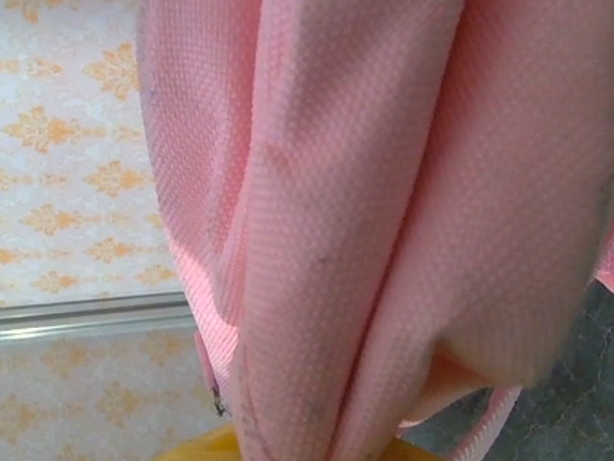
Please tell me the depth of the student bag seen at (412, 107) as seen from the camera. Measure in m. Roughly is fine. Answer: approx. 0.06 metres
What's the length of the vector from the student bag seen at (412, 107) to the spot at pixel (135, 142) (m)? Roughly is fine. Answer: approx. 0.49 metres
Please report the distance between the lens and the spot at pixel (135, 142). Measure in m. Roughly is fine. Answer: approx. 0.51 metres
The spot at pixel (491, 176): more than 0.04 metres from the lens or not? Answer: yes
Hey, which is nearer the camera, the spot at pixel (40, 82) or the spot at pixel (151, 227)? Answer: the spot at pixel (40, 82)
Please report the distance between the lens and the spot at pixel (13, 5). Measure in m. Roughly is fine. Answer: approx. 0.37 metres
